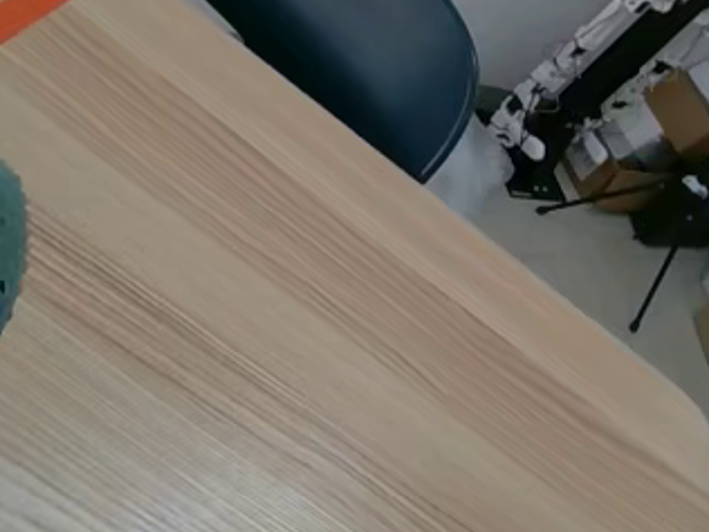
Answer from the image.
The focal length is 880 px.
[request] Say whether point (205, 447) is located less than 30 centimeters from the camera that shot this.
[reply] nope
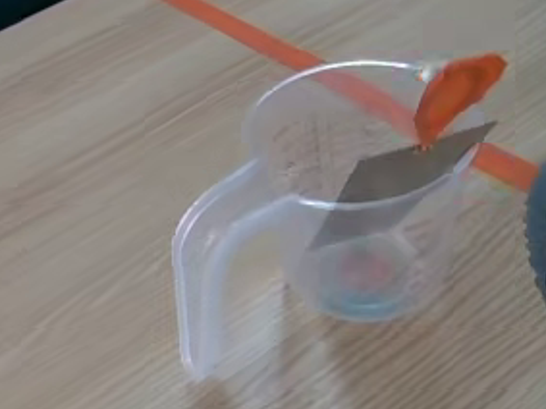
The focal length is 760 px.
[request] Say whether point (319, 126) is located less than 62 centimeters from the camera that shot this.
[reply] yep
